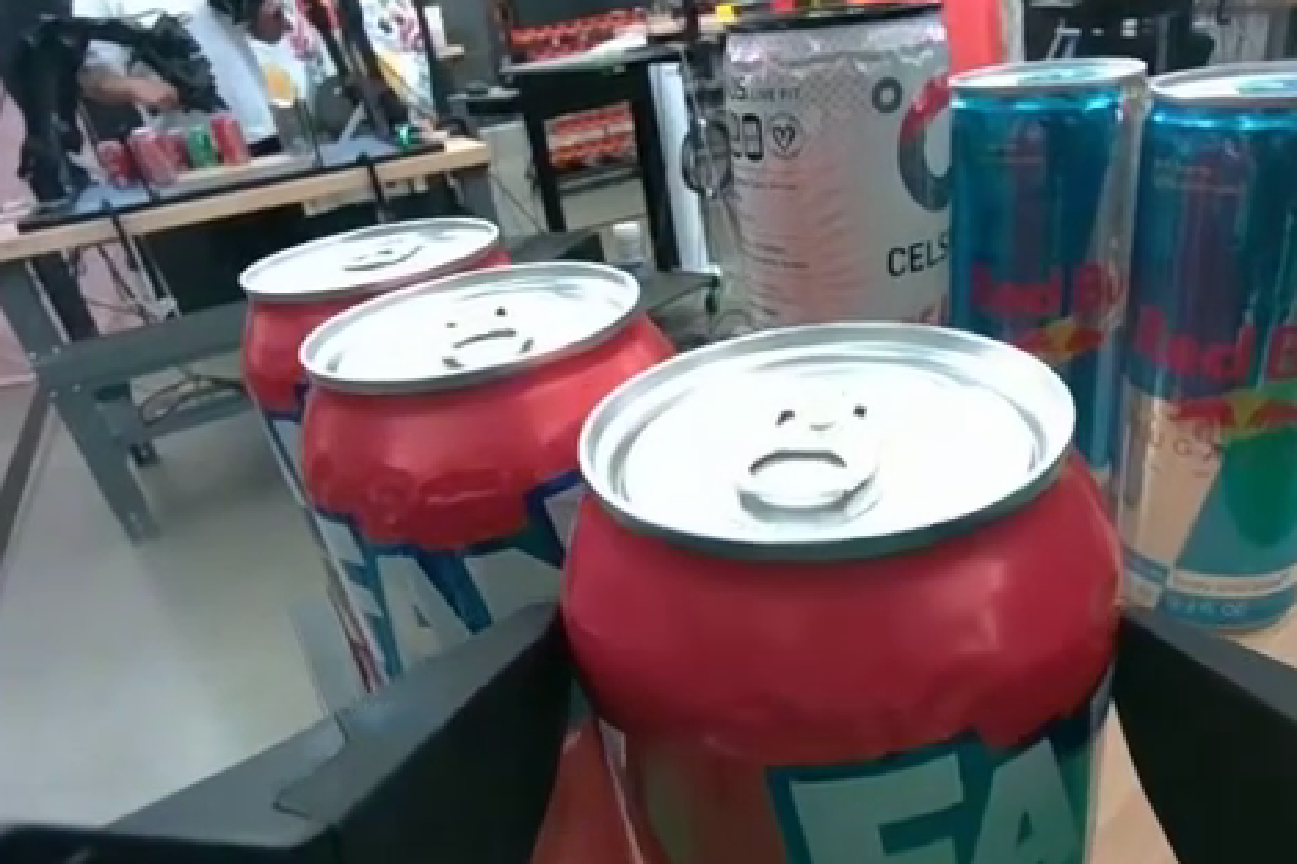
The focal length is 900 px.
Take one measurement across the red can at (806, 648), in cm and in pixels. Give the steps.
Actual size ≈ 5.4 cm
Endpoints: (575, 648), (1113, 648)
Size in the image = 1113 - 575 = 538 px
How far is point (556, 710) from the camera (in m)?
0.097
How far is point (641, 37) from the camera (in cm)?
314.8
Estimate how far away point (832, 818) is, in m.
0.083
